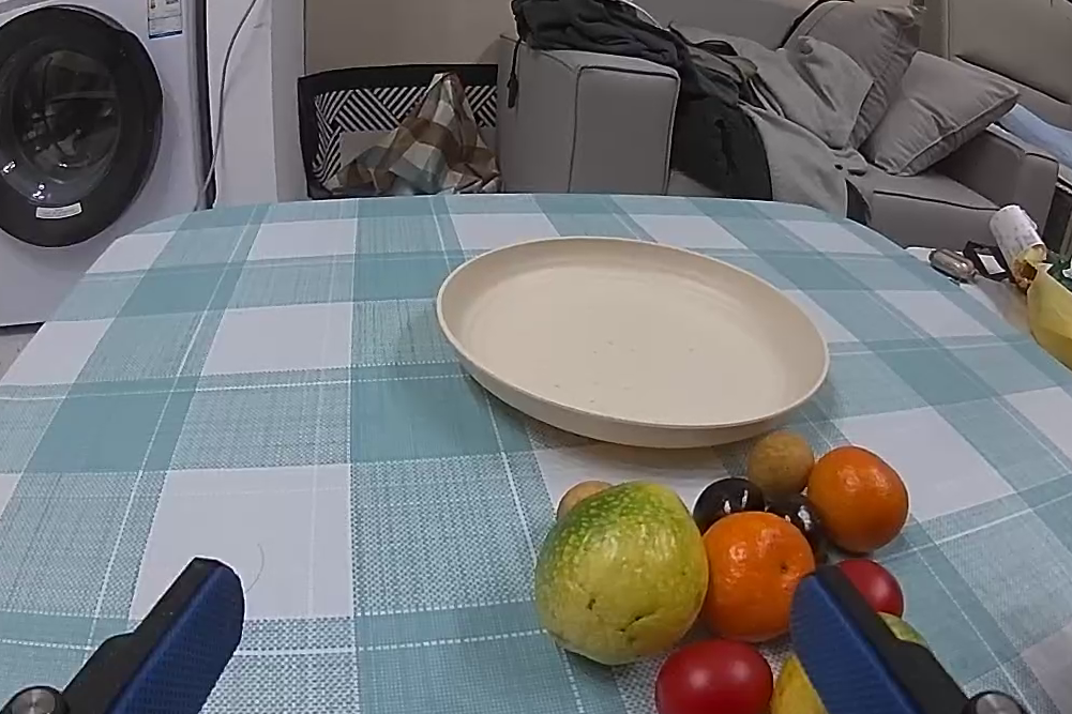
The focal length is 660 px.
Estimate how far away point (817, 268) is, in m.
0.47
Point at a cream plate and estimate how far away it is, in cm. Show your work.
Location: (607, 339)
Edges: (437, 310), (825, 375)
Apparent size = √((825 - 437)² + (375 - 310)²) = 393 px
True size ≈ 19.1 cm
Depth = focal length · true size / apparent size = 660 · 19.1 / 393 = 32.1 cm
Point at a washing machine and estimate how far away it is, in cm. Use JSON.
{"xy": [65, 35], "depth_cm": 86.7}
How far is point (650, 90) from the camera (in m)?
0.99
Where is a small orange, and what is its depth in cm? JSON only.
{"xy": [857, 495], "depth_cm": 20.6}
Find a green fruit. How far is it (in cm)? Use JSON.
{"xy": [619, 581], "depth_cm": 15.9}
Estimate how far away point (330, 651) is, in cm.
17.9
